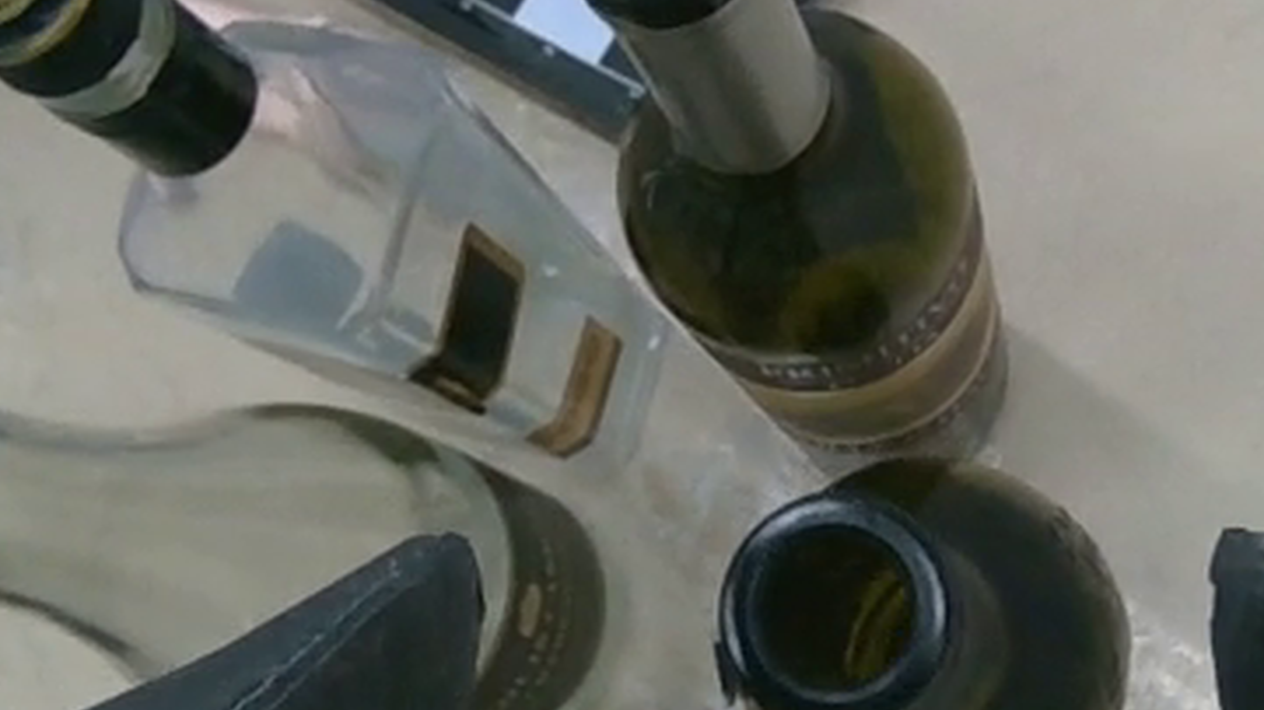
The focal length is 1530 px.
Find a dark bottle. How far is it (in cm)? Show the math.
Location: (803, 218)
Endpoints: (621, 179), (950, 108)
Size in pixels = √((950 − 621)² + (179 − 108)²) = 337 px
Actual size ≈ 6.7 cm
Distance from the camera = focal length × actual size ÷ size in pixels = 1530 × 6.7 ÷ 337 = 30.4 cm
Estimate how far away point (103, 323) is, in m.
0.540
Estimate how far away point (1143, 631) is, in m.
0.462
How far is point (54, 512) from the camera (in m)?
0.253
